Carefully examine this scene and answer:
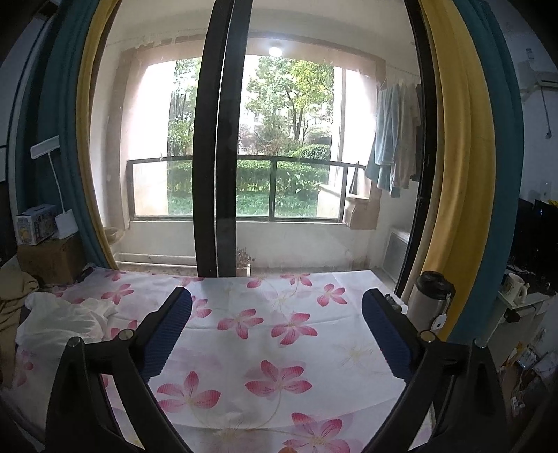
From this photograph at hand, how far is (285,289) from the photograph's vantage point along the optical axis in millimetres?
574

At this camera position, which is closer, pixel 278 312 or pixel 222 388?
pixel 222 388

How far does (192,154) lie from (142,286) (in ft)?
1.350

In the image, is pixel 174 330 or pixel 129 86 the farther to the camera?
pixel 129 86

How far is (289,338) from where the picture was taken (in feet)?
1.310

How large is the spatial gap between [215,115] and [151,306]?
53.5 cm

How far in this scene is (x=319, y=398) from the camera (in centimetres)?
26.2

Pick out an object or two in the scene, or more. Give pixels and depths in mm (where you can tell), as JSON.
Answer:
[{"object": "bed", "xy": [272, 352], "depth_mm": 364}, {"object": "white garment", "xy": [66, 322]}, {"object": "steel flask", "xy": [431, 303], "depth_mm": 271}]

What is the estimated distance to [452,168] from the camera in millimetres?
439

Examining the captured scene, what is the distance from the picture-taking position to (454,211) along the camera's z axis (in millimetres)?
443

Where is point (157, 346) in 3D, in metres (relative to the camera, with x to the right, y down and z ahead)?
(-0.049, 0.047, 0.069)

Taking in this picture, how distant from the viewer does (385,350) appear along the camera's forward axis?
78 mm

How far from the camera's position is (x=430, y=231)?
1.820 ft

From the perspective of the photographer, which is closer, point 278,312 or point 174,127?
point 278,312

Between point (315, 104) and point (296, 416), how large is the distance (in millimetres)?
812

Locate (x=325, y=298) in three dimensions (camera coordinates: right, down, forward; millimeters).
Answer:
(126, 173, 531)

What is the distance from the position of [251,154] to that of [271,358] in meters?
0.557

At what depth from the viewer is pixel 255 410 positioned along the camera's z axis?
240 mm
